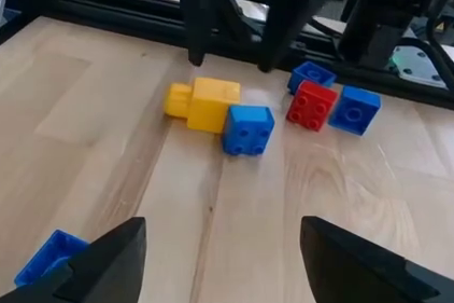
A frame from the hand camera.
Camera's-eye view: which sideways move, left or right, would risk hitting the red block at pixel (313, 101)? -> right
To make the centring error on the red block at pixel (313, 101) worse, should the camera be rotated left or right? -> left
